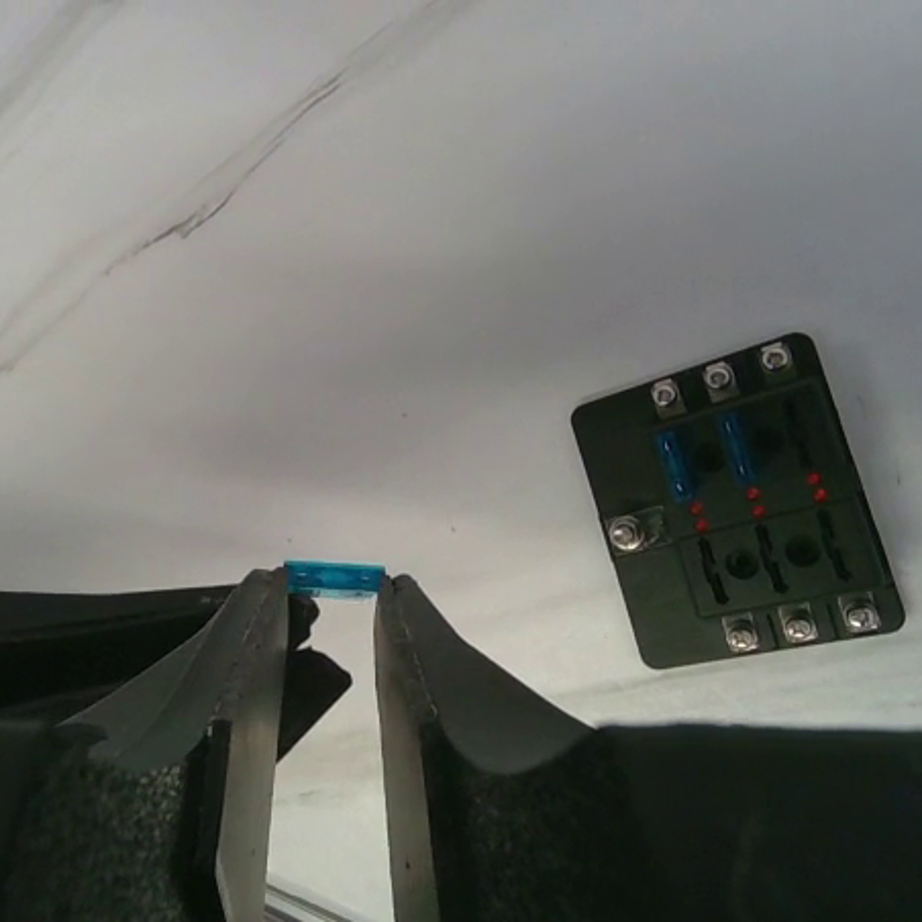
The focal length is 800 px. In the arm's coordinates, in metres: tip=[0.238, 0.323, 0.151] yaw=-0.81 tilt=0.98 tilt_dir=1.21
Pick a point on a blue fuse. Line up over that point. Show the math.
Blue fuse: pixel (321, 580)
Going straight down, the gripper lands at: (315, 591)
Gap right in the picture: about 0.002 m
Gap up in the picture: about 0.002 m
Picture right, in the arm's axes = (cos(yaw), sin(yaw)) = (cos(-0.81), sin(-0.81)) = (0.689, -0.724)
Picture up, in the arm's axes = (-sin(yaw), cos(yaw)) = (0.724, 0.689)
Move = gap right * picture right + gap up * picture up = 0.002 * (0.689, -0.724) + 0.002 * (0.724, 0.689) = (0.003, 0.000) m
New position = tip + move = (0.238, 0.323) + (0.003, 0.000) = (0.241, 0.323) m
Distance to move = sqrt(0.003^2 + 0.000^2) = 0.003 m
Lined up to begin with (within 0.02 m)? 0.003 < 0.02, so yes
